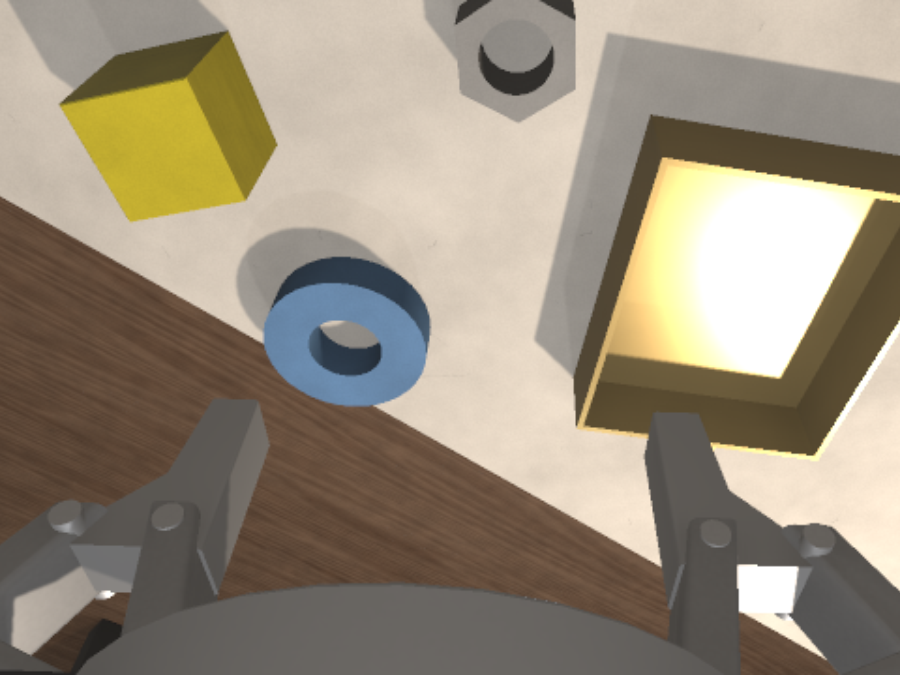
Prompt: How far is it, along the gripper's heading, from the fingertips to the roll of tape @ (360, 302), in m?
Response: 0.156 m.

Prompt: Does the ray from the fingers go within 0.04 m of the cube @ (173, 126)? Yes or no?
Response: No

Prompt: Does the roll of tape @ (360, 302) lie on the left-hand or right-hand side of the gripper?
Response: Should be left.

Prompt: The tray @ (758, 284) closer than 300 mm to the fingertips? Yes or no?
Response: Yes

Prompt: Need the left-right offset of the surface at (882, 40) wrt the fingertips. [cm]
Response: My estimate is 13.4 cm to the right.

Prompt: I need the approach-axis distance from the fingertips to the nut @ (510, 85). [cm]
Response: Approximately 16.2 cm.

